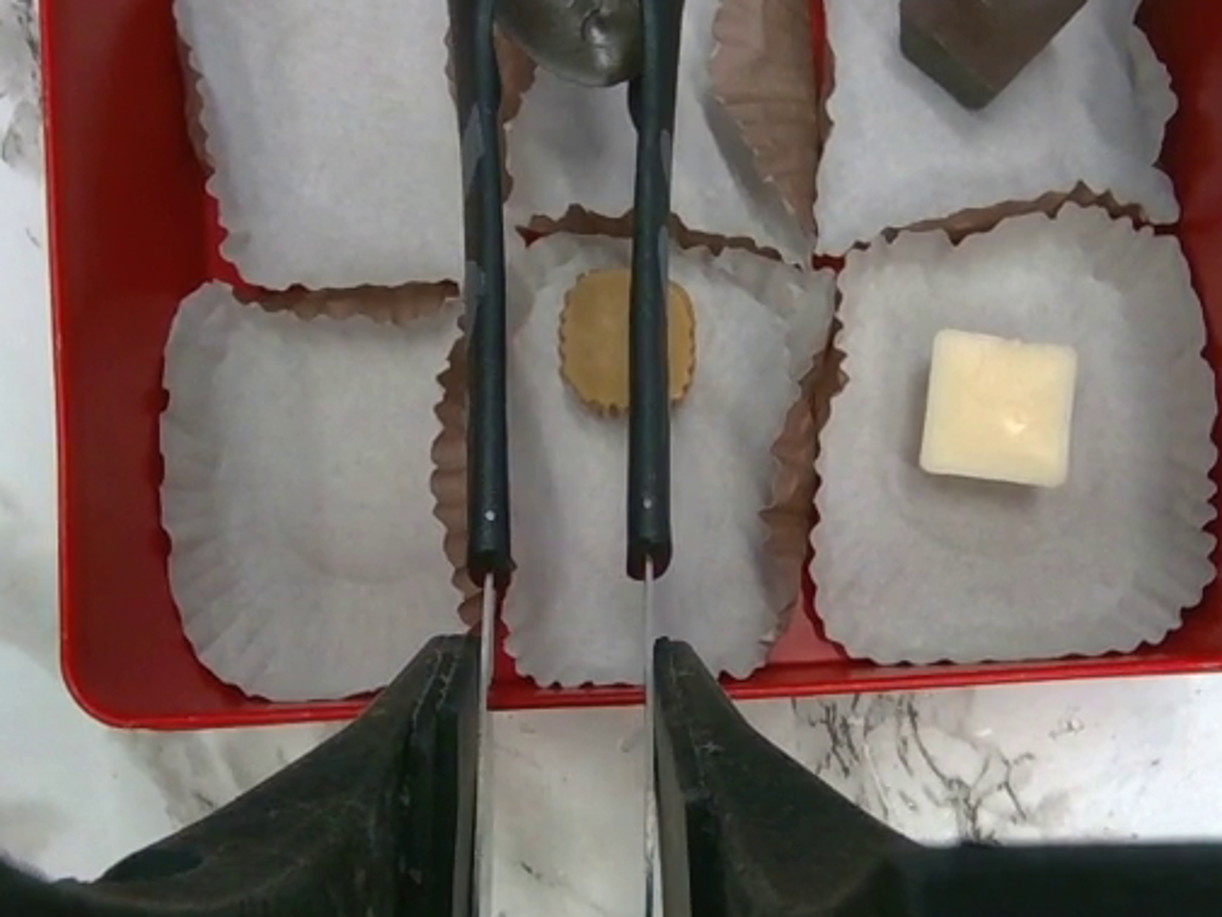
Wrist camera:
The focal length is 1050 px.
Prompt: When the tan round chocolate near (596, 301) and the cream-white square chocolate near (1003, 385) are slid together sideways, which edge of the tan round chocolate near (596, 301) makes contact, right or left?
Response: right

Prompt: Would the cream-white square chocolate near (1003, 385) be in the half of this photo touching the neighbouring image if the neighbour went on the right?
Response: yes

